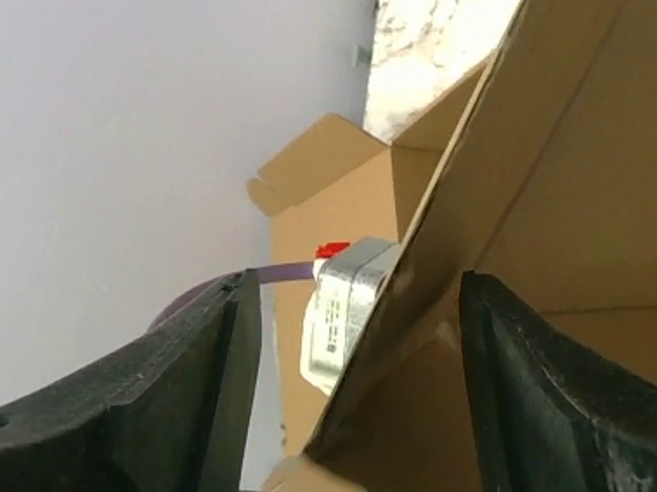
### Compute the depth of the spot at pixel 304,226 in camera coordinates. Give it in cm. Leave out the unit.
70.7

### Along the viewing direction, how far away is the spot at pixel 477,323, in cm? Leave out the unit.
12.0

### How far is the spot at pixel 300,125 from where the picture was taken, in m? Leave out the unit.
0.799

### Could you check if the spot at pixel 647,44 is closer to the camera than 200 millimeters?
Yes

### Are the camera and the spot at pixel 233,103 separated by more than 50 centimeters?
Yes

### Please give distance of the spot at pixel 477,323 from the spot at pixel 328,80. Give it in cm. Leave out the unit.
71.6

